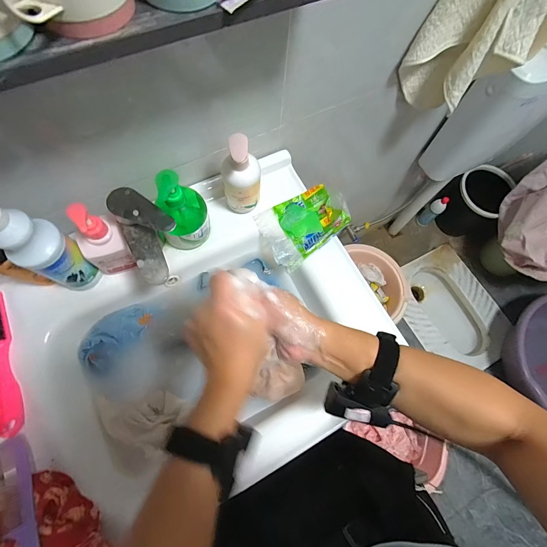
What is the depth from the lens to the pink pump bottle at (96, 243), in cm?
43.7
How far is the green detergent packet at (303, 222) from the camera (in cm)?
54.9
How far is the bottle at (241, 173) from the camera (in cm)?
49.7
